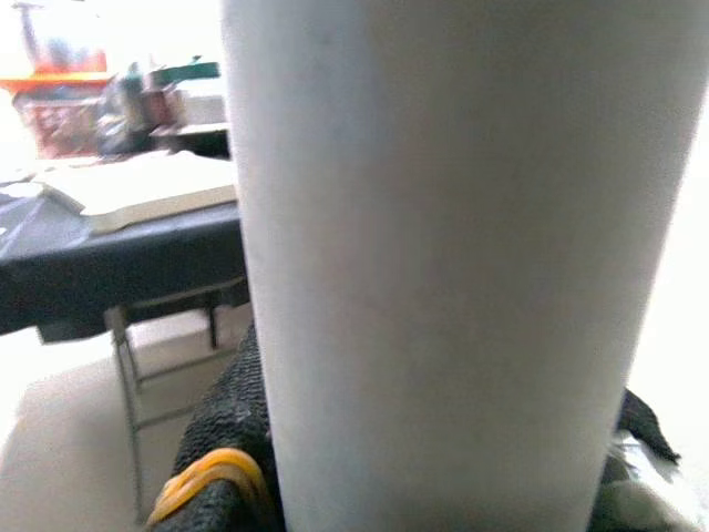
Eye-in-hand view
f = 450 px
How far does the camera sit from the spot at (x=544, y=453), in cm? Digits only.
5.2
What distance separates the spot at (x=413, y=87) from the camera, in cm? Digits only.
3.8
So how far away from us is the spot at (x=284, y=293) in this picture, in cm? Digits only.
5.2
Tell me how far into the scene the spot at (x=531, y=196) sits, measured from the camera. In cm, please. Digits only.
4.0
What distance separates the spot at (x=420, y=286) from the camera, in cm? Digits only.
4.4
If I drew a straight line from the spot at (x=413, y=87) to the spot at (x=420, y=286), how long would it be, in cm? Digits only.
1.8
